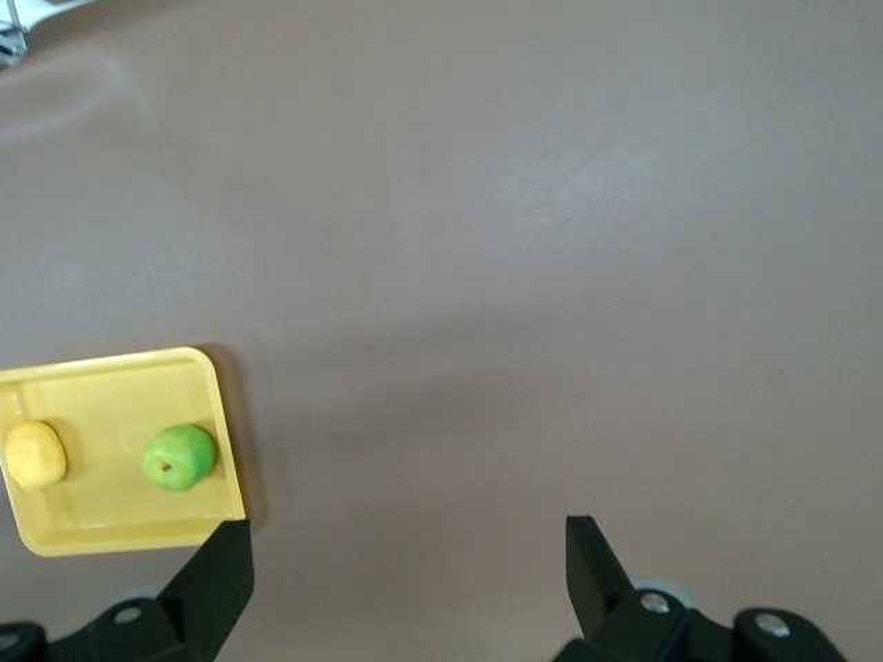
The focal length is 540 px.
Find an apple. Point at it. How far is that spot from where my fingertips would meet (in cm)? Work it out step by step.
Where the fingertips would meet: pixel (409, 527), depth ≈ 16.4 cm
Apple: pixel (180, 455), depth ≈ 63.8 cm
Ahead = object depth - fingertip depth = 63.8 - 16.4 = 47.4 cm
Right of the fingertips ≈ -30.7 cm
Down from the fingertips ≈ 8.8 cm
Distance = √(ahead² + right² + down²) = √(47.4² + (-30.7)² + 8.8²) = 57.2 cm
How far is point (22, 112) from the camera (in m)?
0.666
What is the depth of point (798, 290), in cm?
59.1
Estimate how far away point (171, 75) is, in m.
0.638
